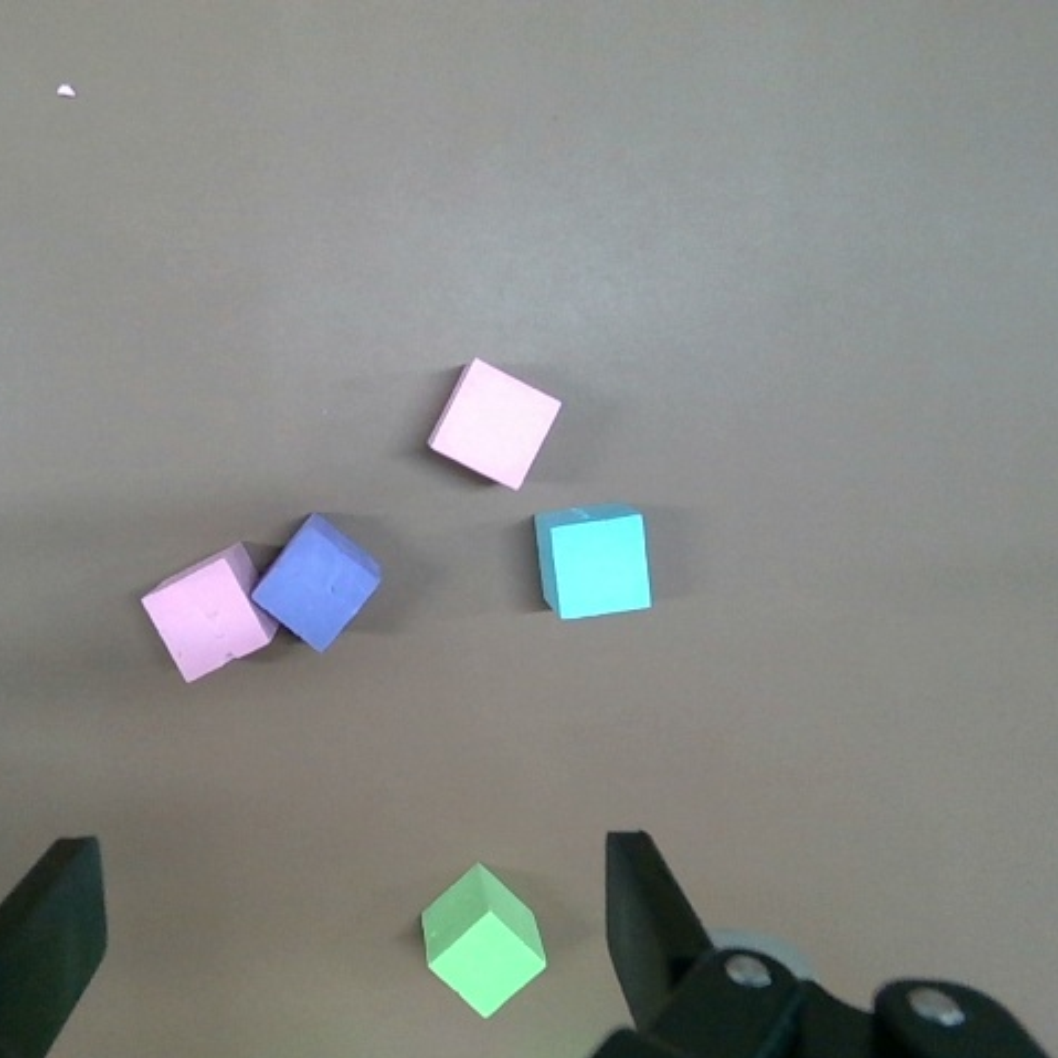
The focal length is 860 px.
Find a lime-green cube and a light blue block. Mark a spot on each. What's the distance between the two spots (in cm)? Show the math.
Lime-green cube: pixel (487, 942), depth ≈ 58.2 cm
Light blue block: pixel (593, 562), depth ≈ 53.5 cm
Gap across the image ≈ 26.9 cm
Depth gap = 58.2 - 53.5 = 4.7 cm
Distance = sqrt(gap across the image^2 + depth gap^2) = sqrt(26.9^2 + 4.7^2) = 27.3 cm
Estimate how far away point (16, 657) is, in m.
0.60
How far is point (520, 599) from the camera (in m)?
0.60
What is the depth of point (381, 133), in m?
0.54
